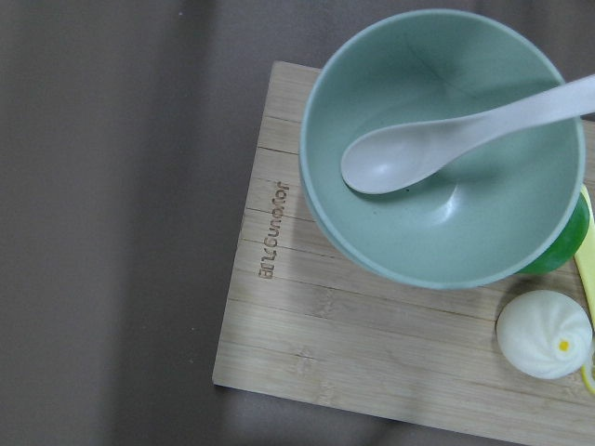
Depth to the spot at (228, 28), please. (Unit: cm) 32.2 cm.
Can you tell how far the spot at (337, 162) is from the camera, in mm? 244 mm.
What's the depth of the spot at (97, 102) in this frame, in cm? 32.5 cm.
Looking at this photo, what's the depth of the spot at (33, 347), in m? 0.331 m.
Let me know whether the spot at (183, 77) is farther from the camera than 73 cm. No.
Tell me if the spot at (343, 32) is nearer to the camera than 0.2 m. No.
